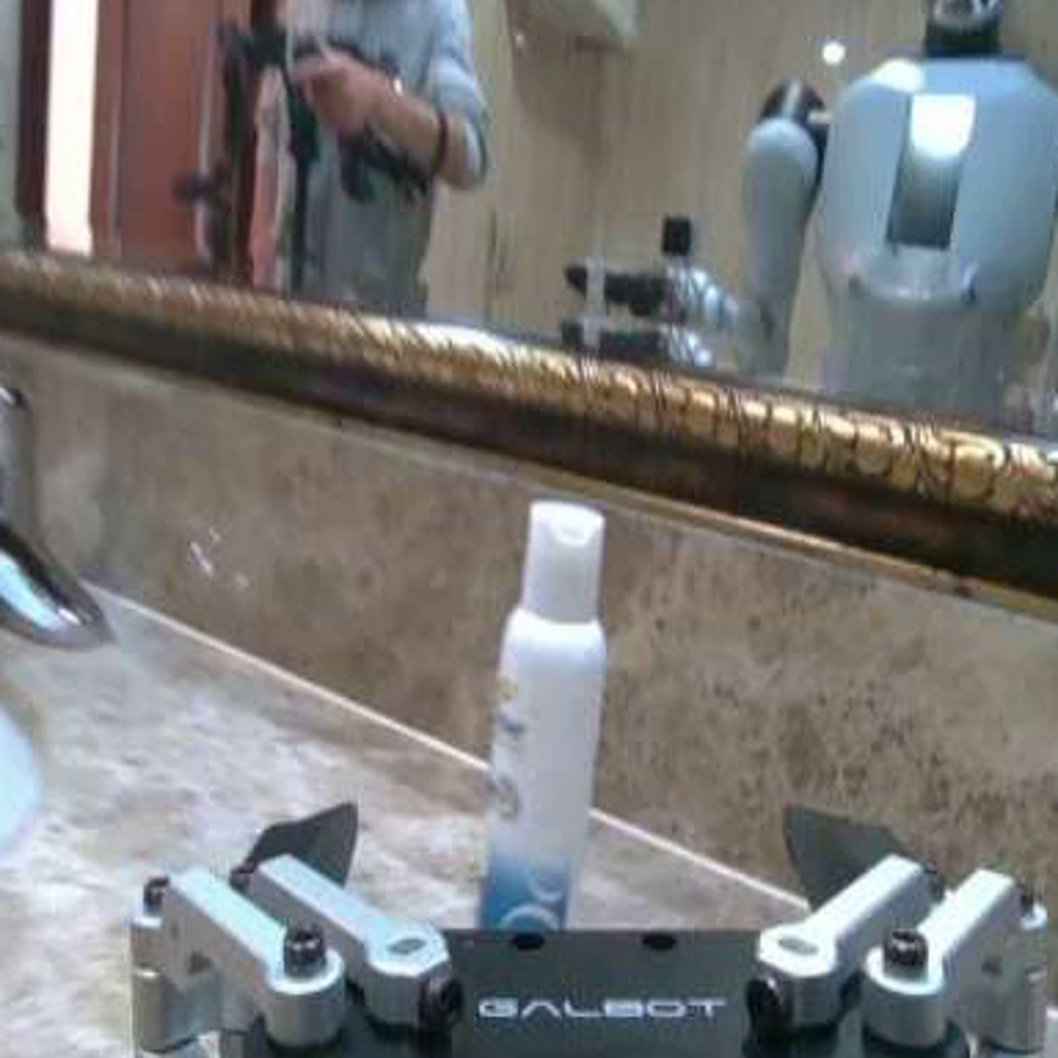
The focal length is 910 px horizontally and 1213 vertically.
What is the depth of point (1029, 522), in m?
0.37
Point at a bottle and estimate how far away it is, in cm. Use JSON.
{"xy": [541, 714], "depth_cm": 31.6}
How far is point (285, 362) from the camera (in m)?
0.55
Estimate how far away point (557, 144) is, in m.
2.82
